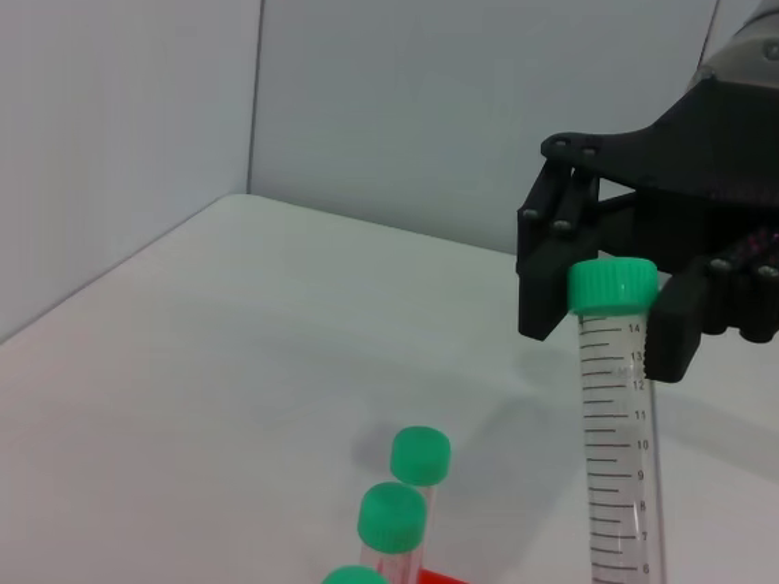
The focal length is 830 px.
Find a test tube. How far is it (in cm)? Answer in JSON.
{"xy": [393, 508], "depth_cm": 24.8}
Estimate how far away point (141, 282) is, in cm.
60.0
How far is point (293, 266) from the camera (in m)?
0.67
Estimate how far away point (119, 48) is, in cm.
54.3
